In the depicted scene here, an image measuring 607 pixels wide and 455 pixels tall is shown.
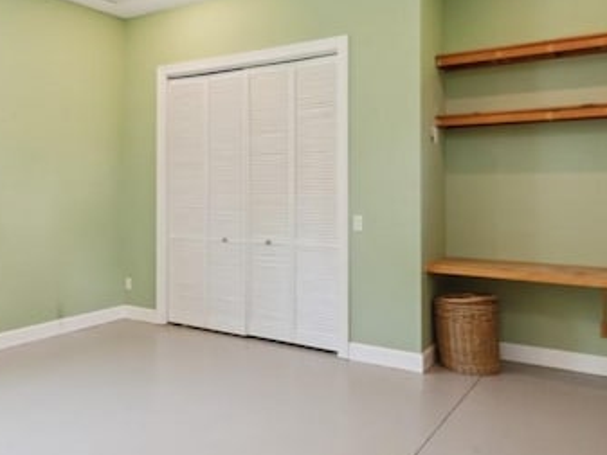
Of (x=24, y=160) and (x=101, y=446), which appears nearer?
(x=101, y=446)

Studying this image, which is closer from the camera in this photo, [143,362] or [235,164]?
[143,362]

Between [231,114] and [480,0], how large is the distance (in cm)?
208

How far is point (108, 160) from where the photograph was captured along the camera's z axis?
5.17 metres

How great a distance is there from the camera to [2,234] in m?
4.16

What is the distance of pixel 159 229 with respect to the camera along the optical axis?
5156 mm

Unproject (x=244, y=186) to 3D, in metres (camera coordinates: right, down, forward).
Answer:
(-0.52, -0.35, 4.78)

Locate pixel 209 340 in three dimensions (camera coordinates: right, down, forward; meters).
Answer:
(-0.80, 0.94, 4.73)

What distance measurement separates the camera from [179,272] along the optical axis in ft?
16.8

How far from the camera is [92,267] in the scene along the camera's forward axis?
16.4ft

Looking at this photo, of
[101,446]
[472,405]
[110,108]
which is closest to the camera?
[101,446]

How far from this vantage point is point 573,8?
422cm

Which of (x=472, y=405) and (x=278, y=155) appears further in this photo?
(x=278, y=155)

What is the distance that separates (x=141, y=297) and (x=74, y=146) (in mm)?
1568

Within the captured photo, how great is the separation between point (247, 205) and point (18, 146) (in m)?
1.94

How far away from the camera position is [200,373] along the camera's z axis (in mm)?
3891

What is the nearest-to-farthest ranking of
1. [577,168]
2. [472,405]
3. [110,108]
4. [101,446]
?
1. [101,446]
2. [472,405]
3. [577,168]
4. [110,108]

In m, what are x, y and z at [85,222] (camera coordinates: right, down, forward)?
(-1.99, -0.05, 4.93)

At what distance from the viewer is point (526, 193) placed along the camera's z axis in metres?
4.45

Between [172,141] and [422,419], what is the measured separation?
10.3 feet

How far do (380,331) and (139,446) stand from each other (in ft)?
6.81

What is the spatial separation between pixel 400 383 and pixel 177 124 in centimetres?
286

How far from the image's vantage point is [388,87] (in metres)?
4.19
